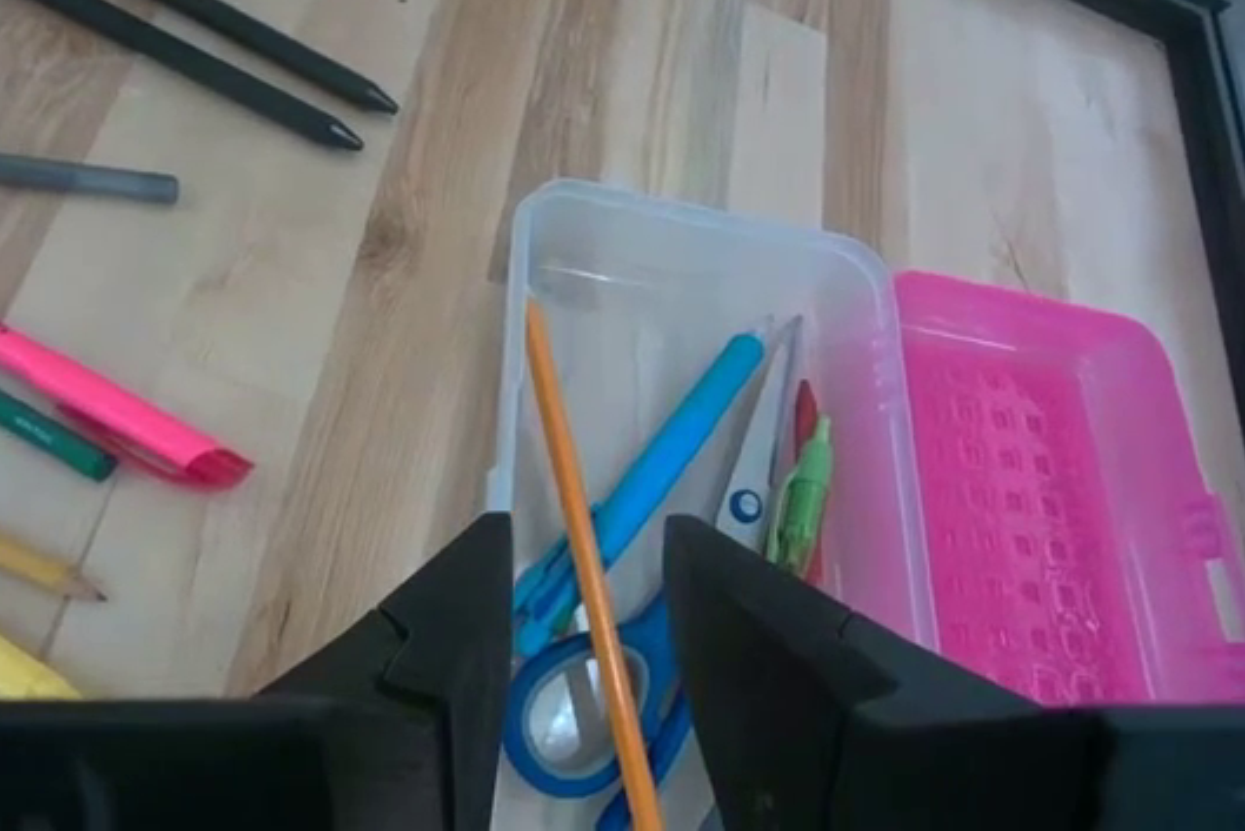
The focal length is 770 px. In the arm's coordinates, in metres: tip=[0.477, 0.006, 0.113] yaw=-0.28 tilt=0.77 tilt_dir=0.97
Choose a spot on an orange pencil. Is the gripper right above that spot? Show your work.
Orange pencil: at (582, 535)
Going straight down, the gripper lands at: (428, 619)
Gap right in the picture ≈ 0.040 m
Gap up in the picture ≈ 0.022 m
Picture right, in the arm's axes = (cos(yaw), sin(yaw)) = (cos(-0.28), sin(-0.28)) = (0.961, -0.276)
Picture up, in the arm's axes = (-sin(yaw), cos(yaw)) = (0.276, 0.961)
Move = gap right × picture right + gap up × picture up = 0.040 × (0.961, -0.276) + 0.022 × (0.276, 0.961) = (0.045, 0.010) m
Target = tip + move = (0.477, 0.006) + (0.045, 0.010) = (0.522, 0.016) m
Distance to move = √(0.045² + 0.010²) = 0.046 m
Lined up (within 0.02 m)? 0.046 ≥ 0.02, so no
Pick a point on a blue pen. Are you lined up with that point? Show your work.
Blue pen: at (669, 464)
Going straight down, the gripper lands at: (428, 619)
Gap right in the picture ≈ 0.072 m
Gap up in the picture ≈ 0.048 m
Picture right, in the arm's axes = (cos(yaw), sin(yaw)) = (cos(-0.28), sin(-0.28)) = (0.961, -0.276)
Picture up, in the arm's axes = (-sin(yaw), cos(yaw)) = (0.276, 0.961)
Move = gap right × picture right + gap up × picture up = 0.072 × (0.961, -0.276) + 0.048 × (0.276, 0.961) = (0.082, 0.026) m
Target = tip + move = (0.477, 0.006) + (0.082, 0.026) = (0.559, 0.032) m
Distance to move = √(0.082² + 0.026²) = 0.086 m
Lined up (within 0.02 m)? 0.086 ≥ 0.02, so no
